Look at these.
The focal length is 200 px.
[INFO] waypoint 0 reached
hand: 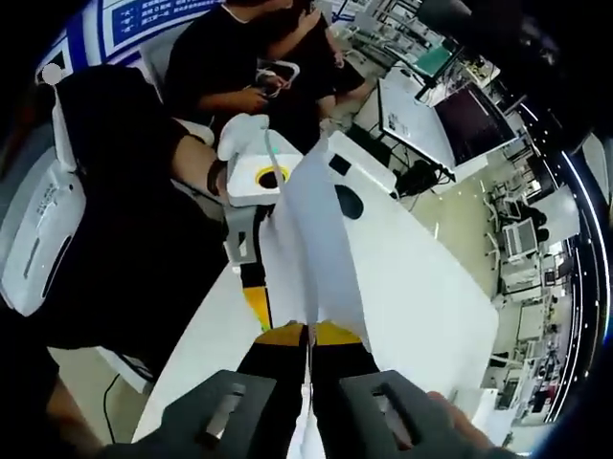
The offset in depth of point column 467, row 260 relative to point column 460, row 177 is 0.35 m.
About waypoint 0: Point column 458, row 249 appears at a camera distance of 1.81 m.
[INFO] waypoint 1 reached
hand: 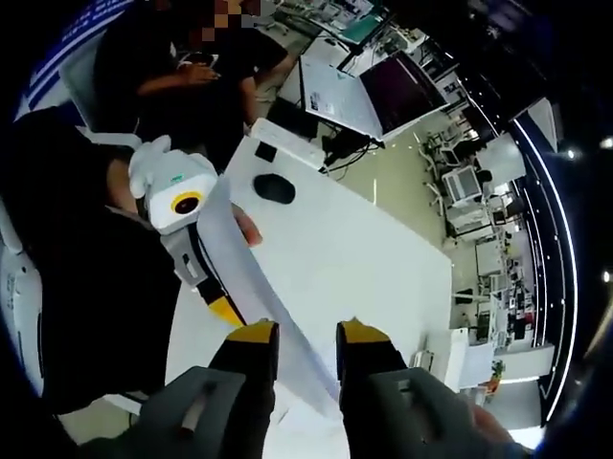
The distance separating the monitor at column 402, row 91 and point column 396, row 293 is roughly 0.65 m.
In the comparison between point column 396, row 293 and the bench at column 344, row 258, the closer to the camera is the bench at column 344, row 258.
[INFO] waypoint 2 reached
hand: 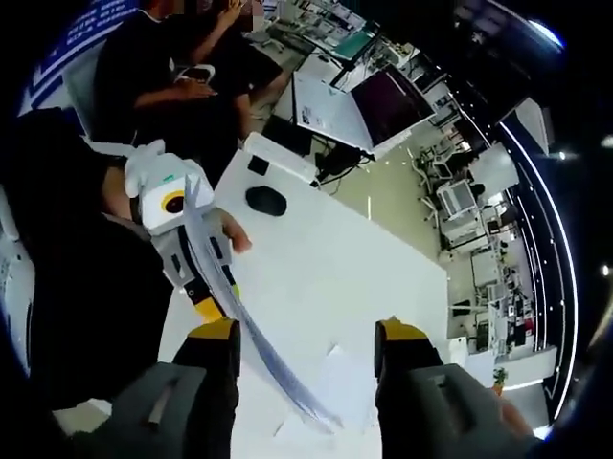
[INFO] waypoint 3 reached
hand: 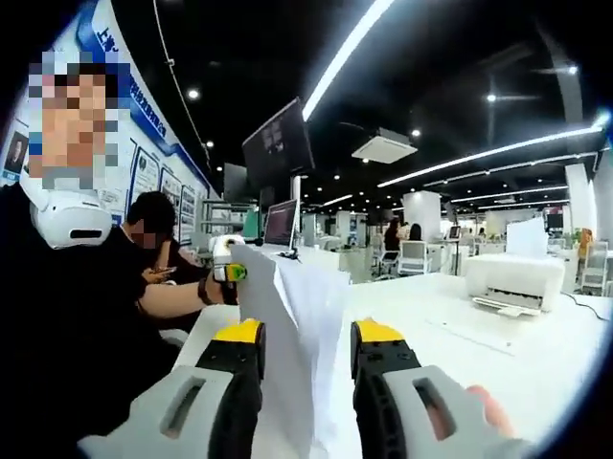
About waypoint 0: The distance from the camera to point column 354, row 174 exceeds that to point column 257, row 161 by 0.35 m.
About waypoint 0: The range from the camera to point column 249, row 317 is 0.32 m.
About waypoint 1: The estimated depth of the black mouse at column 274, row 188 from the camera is 0.45 m.
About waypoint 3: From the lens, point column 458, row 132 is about 2.54 m away.
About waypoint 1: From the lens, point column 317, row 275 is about 0.47 m away.
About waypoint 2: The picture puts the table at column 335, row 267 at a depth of 0.52 m.
